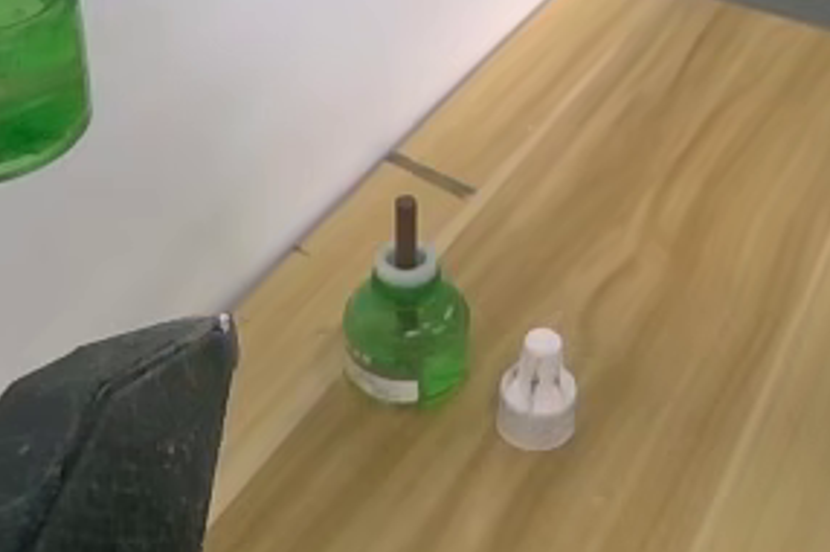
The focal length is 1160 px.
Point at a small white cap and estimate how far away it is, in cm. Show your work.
Position in the image: (538, 408)
Opposite edges: (500, 390), (576, 390)
Size in the image = 576 − 500 = 76 px
Actual size ≈ 2.6 cm
Distance from the camera = focal length × actual size / size in the image = 1160 × 2.6 / 76 = 39.7 cm
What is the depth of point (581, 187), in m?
0.520
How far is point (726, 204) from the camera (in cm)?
52.2
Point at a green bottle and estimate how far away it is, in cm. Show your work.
Position in the image: (407, 315)
Opposite edges: (349, 302), (465, 302)
Size in the image = 465 − 349 = 116 px
Actual size ≈ 4.0 cm
Distance from the camera = focal length × actual size / size in the image = 1160 × 4.0 / 116 = 40.0 cm
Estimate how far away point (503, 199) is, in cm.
50.8
